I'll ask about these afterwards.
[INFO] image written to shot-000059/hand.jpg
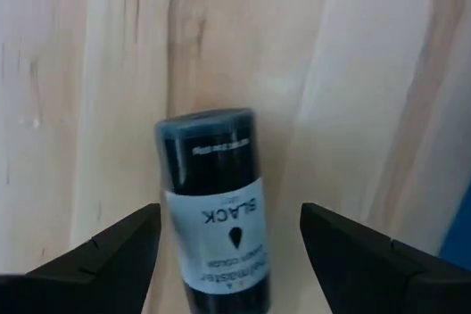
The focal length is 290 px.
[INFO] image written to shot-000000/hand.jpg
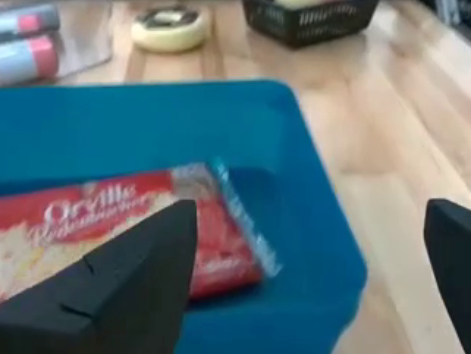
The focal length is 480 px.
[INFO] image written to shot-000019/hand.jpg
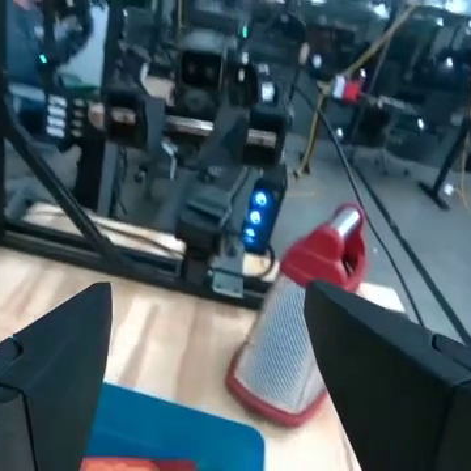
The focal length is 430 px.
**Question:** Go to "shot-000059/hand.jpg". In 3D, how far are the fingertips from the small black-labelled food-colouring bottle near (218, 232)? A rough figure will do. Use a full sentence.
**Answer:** The gap between the jaw tips and the small black-labelled food-colouring bottle near (218, 232) is about 16 millimeters.

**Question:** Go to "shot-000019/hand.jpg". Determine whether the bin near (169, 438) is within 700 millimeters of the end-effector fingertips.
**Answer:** yes

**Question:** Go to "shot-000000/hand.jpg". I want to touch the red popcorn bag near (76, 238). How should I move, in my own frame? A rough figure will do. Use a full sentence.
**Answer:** The displacement from the fingertips to the red popcorn bag near (76, 238) in the end-effector frame is 117 millimeters to the left, 88 millimeters down and 128 millimeters forward.

